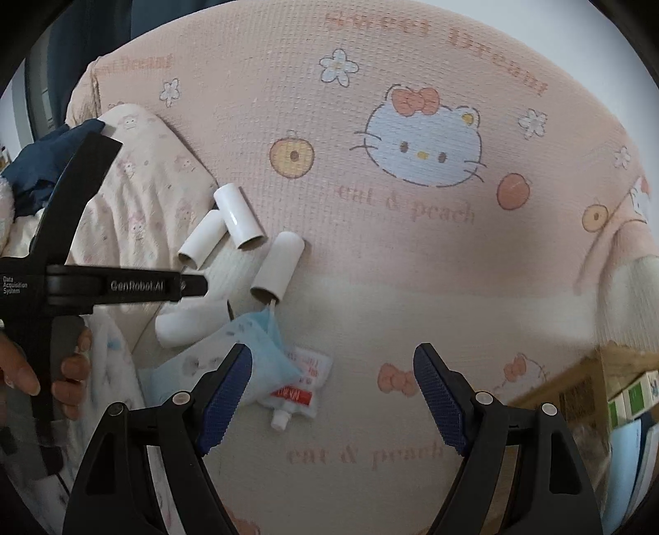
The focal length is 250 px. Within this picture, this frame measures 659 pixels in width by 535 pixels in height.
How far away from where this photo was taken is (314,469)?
7.85 inches

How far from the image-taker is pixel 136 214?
28.1 cm

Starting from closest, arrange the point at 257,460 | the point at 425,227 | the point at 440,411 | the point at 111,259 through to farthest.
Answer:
the point at 440,411, the point at 257,460, the point at 111,259, the point at 425,227

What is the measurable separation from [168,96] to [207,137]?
0.135m

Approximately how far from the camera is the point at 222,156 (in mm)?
353

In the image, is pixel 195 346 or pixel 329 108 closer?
pixel 195 346

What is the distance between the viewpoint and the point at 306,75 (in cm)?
26.9

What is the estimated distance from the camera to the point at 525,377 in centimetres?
26.0

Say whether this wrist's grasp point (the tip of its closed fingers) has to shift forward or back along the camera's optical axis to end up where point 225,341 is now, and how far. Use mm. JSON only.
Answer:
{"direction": "forward", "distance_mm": 109}

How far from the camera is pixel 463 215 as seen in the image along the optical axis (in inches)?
13.51

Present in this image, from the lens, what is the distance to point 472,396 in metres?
0.070

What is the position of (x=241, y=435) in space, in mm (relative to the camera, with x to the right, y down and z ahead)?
(-91, 165, 216)

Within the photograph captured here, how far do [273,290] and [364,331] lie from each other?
0.398ft

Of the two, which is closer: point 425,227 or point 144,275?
point 144,275

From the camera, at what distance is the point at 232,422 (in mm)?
223

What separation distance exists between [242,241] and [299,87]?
0.239 metres

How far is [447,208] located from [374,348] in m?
0.232

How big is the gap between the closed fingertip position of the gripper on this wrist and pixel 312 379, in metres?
0.148

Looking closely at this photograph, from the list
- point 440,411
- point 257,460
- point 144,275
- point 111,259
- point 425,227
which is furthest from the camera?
point 425,227

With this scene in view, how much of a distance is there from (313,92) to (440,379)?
362 mm

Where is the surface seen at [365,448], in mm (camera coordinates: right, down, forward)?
(38, 176, 216)

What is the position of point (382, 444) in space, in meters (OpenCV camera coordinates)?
(0.055, 0.174, 0.219)

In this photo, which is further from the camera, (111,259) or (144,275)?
(111,259)

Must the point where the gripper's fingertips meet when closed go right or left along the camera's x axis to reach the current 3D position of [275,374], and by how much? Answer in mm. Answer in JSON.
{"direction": "left", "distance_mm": 53}

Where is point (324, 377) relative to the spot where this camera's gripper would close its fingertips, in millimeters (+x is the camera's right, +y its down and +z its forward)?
(-6, 73, 136)

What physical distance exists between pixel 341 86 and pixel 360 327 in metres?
0.325

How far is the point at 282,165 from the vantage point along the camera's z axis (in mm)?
344
